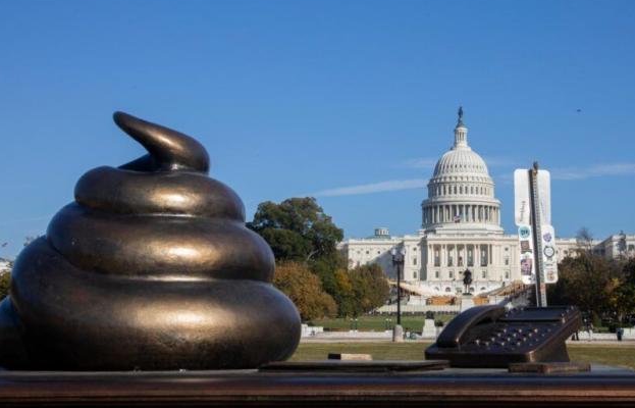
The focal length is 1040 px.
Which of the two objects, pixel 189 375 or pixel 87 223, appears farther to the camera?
pixel 87 223

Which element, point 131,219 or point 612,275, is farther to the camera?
point 612,275

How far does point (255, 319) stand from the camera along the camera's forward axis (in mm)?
6686

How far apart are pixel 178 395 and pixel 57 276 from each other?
5.85ft

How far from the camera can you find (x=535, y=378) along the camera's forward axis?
5305 mm

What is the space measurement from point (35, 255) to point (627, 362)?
1988 centimetres

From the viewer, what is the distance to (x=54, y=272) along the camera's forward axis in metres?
6.59

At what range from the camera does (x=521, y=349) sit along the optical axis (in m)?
6.02

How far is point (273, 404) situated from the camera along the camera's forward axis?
5152 millimetres

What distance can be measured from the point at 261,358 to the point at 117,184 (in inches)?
60.6

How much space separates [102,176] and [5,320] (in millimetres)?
1162

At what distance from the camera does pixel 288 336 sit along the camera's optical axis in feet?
23.1

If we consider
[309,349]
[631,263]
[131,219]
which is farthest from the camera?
[631,263]

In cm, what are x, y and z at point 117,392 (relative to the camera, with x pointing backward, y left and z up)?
(-518, 100, -94)

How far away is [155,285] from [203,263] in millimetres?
376

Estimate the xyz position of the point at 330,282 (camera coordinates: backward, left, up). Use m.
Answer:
(-78.78, -1.01, -5.93)

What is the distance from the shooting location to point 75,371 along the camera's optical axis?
6372mm

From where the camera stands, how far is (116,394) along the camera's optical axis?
17.0 feet

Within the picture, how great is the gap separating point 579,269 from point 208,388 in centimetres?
6862

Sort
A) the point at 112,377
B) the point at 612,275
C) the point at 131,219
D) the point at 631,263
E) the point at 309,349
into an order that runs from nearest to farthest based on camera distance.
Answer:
the point at 112,377
the point at 131,219
the point at 309,349
the point at 631,263
the point at 612,275

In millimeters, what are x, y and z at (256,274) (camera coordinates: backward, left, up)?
(-7146, 422, -489)

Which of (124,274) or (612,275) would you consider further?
(612,275)

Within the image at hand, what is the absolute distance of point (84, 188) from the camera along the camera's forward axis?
7237 mm
